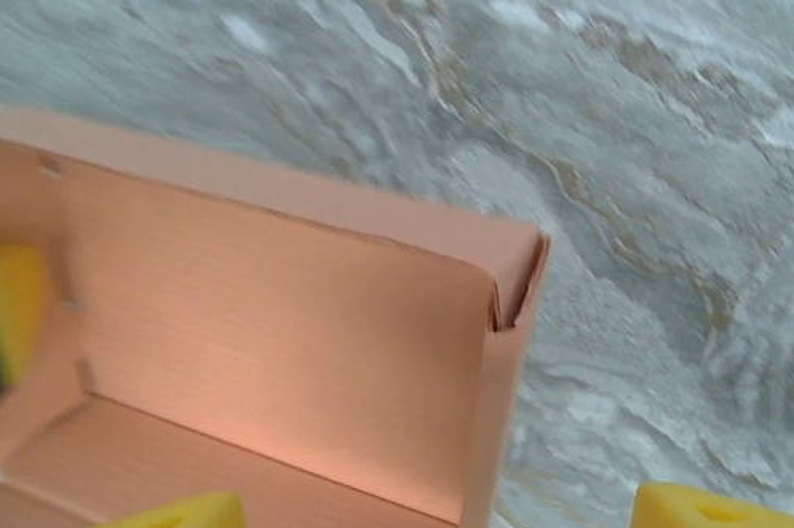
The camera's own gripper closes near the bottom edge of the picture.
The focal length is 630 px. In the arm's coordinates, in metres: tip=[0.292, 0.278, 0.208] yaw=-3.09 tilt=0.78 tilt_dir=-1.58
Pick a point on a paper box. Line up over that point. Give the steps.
Paper box: at (296, 340)
Going straight down, the gripper lands at: (419, 510)
Offset right in the image ≈ -0.036 m
Offset up in the image ≈ 0.047 m
Image right, in the arm's axes = (cos(yaw), sin(yaw)) = (cos(-3.09), sin(-3.09)) = (-0.999, -0.052)
Image up, in the arm's axes = (-sin(yaw), cos(yaw)) = (0.052, -0.999)
Move = offset right × image right + offset up × image up = -0.036 × (-0.999, -0.052) + 0.047 × (0.052, -0.999) = (0.038, -0.045) m
Goal = tip + move = (0.292, 0.278) + (0.038, -0.045) = (0.330, 0.233) m
Length of the move = √(0.038² + (-0.045)²) = 0.059 m
Lined up already (within 0.02 m)? 0.059 ≥ 0.02, so no
